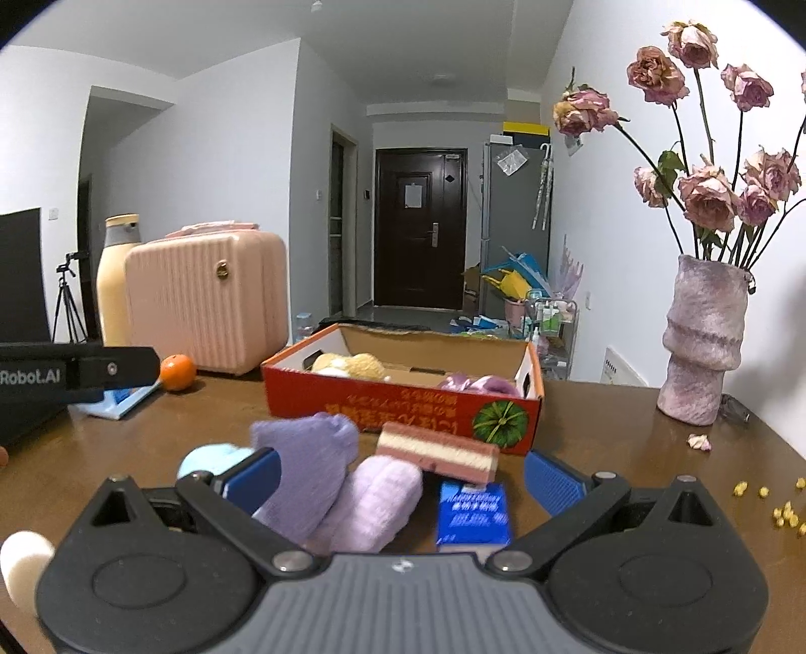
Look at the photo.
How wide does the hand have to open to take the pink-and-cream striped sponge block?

34 millimeters.

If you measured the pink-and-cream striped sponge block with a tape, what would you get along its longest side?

102 millimeters.

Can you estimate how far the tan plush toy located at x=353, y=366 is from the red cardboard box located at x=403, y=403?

128 millimeters.

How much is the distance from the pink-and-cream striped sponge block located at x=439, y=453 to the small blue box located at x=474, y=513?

59 millimeters.

